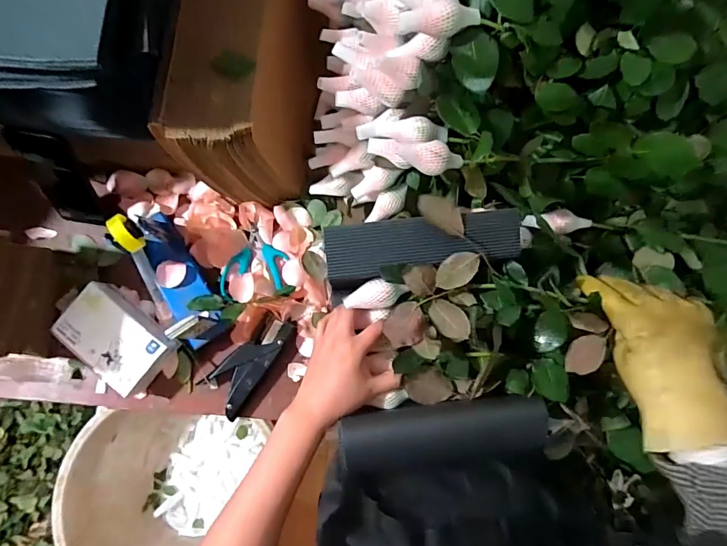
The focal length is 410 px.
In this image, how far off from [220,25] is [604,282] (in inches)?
19.89

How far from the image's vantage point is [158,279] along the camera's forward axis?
57.9 centimetres

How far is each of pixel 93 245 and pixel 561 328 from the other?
65.8 cm

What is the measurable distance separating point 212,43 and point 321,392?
0.41 m

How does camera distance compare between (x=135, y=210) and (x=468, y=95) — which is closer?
(x=468, y=95)

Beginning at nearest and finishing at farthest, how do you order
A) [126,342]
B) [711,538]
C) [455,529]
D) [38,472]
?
1. [711,538]
2. [455,529]
3. [126,342]
4. [38,472]

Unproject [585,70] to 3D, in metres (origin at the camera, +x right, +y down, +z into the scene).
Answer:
(0.235, -0.214, 0.430)

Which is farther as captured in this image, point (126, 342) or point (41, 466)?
point (41, 466)

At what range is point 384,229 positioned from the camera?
43.5 cm

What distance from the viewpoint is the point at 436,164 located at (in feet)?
1.38

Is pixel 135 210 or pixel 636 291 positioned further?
pixel 135 210

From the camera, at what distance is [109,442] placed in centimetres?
113.2

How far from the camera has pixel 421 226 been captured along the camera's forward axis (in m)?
0.43

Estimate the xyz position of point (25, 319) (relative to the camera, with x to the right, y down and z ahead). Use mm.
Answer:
(-454, 62, 546)

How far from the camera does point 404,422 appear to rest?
0.47 m

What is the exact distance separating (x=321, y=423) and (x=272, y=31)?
0.47 m

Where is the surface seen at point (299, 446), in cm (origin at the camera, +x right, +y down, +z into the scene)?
(-6.5, 17.6, 41.1)

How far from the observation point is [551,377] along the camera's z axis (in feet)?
1.43

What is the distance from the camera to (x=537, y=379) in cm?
44.3

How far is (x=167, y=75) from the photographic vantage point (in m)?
0.44

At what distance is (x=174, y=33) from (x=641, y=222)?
597 mm

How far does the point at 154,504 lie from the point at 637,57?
5.161 feet

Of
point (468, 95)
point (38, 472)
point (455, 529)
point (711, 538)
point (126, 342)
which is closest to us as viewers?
point (711, 538)
